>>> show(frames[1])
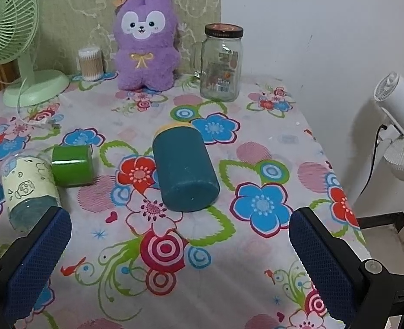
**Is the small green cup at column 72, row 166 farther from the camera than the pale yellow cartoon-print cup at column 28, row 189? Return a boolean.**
true

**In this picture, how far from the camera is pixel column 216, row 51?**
roughly 45.1 cm

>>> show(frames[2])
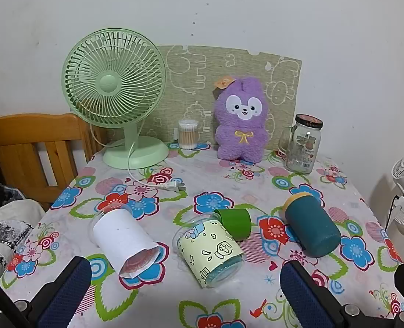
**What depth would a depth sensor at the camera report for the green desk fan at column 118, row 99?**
roughly 41.2 cm

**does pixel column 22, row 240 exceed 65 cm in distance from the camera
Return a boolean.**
false

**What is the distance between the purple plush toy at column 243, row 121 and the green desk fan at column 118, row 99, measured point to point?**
roughly 29.6 cm

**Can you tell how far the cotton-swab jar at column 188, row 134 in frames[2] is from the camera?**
roughly 61.7 cm

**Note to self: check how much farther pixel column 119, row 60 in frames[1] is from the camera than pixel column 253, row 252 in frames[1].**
roughly 23.2 cm

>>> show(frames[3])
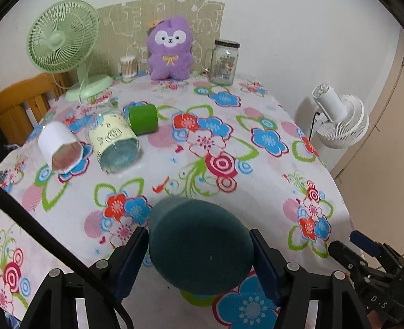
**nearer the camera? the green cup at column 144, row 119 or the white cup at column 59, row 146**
the white cup

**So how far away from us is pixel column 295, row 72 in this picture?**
roughly 61.1 cm

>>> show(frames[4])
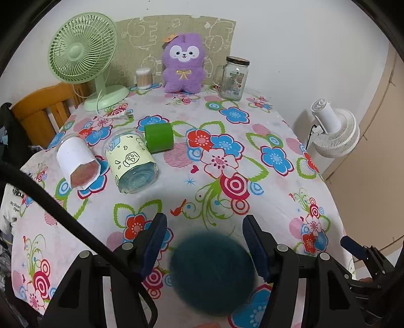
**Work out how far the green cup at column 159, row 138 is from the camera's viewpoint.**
roughly 25.0 cm

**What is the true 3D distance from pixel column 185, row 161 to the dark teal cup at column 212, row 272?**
roughly 18.5 cm

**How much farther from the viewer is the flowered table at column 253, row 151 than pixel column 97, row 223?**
roughly 12.6 cm

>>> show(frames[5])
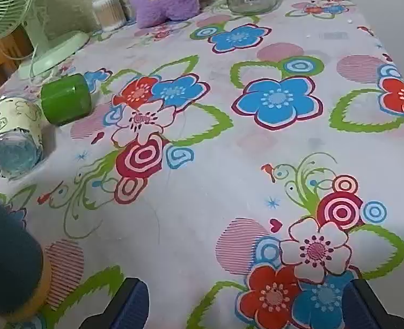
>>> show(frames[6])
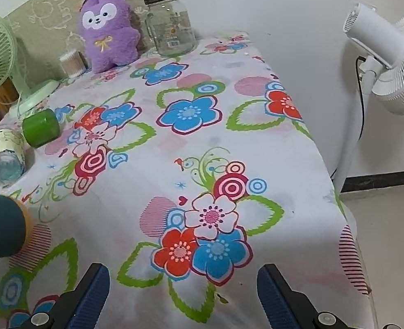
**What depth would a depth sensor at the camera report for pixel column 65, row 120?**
roughly 39.7 cm

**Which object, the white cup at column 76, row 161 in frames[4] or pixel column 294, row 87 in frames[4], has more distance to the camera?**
pixel column 294, row 87 in frames[4]

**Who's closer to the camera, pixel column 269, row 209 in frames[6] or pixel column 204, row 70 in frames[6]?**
pixel column 269, row 209 in frames[6]

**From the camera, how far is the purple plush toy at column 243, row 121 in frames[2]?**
roughly 54.6 cm

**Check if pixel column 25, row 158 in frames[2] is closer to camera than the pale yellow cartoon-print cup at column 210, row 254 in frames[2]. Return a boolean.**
false

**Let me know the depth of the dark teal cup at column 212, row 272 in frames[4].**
roughly 16.7 cm

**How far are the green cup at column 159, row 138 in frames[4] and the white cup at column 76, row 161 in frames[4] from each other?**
roughly 14.6 cm

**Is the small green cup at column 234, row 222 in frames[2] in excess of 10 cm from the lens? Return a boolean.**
true

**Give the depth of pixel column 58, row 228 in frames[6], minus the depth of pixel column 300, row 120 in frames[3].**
-60.4 cm

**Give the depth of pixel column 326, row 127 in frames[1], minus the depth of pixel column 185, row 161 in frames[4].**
46.1 cm

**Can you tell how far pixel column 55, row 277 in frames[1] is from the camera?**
roughly 22.3 cm

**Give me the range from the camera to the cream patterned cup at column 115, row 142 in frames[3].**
roughly 20.3 cm

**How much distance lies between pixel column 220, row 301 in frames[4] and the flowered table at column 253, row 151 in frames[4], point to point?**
roughly 27.5 cm

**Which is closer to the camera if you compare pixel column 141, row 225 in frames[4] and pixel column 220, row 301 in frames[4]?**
pixel column 220, row 301 in frames[4]

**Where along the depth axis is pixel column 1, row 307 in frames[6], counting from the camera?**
roughly 14.9 cm

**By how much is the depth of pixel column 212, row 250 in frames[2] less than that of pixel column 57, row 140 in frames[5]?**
10.9 cm

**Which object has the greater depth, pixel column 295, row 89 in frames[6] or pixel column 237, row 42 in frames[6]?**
pixel column 295, row 89 in frames[6]

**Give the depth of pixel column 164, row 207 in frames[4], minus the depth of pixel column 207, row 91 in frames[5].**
-11.5 cm

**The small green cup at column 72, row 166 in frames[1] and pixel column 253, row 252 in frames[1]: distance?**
roughly 23.2 cm

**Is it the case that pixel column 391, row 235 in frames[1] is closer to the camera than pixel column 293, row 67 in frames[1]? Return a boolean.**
false

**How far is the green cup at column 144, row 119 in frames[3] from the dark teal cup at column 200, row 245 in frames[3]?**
roughly 24.7 cm

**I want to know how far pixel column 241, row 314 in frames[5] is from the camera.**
roughly 15.9 cm

